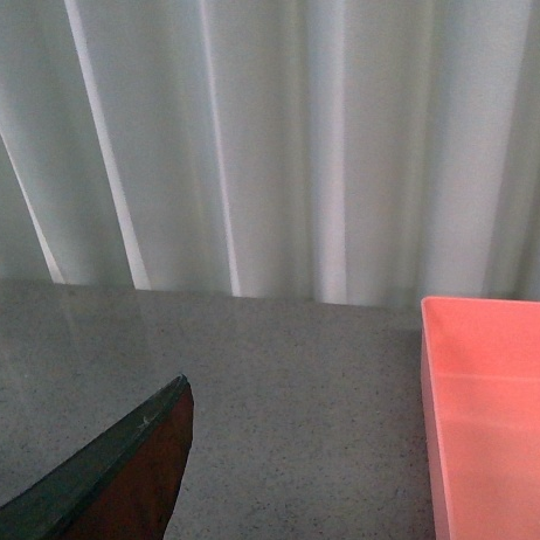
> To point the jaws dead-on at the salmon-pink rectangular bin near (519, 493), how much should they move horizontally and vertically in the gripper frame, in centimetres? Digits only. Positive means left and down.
(-15.1, 29.9)
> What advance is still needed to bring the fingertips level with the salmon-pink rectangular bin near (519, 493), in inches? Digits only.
7.5
